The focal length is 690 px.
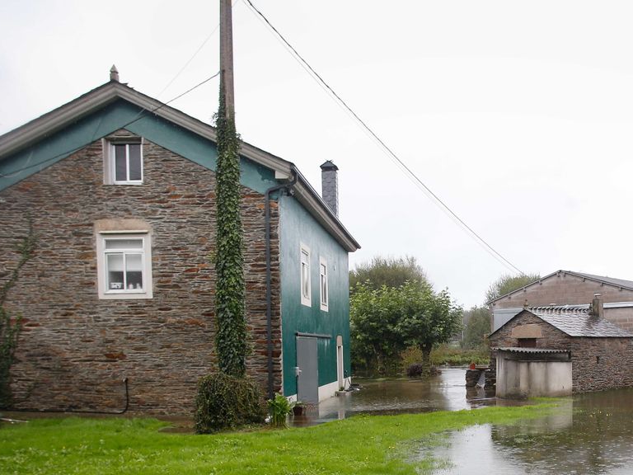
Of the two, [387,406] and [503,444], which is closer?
[503,444]

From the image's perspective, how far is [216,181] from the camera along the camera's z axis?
13891mm

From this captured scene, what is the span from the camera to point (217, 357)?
13.2 m

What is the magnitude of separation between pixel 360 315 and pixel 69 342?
20.6 metres

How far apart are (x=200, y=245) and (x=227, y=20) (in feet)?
15.5

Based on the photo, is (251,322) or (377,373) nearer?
(251,322)

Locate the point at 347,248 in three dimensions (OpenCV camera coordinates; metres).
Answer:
(1.16, 0.42, 26.11)

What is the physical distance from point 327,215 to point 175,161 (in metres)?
5.60

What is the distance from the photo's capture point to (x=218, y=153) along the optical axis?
43.2ft

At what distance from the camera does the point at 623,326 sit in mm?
27781

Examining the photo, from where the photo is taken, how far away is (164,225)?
1501cm

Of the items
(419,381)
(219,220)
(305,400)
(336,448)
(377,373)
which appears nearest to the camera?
(336,448)

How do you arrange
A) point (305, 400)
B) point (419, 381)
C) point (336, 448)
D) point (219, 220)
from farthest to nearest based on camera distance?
point (419, 381), point (305, 400), point (219, 220), point (336, 448)

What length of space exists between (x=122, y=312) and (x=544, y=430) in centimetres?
883

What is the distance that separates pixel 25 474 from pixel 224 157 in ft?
22.2

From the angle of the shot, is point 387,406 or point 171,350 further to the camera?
point 387,406

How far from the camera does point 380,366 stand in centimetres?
3431

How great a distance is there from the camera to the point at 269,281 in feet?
47.9

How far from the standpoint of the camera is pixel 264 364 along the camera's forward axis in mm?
14406

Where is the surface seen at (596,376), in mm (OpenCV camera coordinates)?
(8894, 4415, 22078)

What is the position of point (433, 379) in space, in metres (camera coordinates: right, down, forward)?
(4.88, 5.91, 28.84)

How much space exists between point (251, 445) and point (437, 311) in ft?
80.0

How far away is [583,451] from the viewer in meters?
10.3
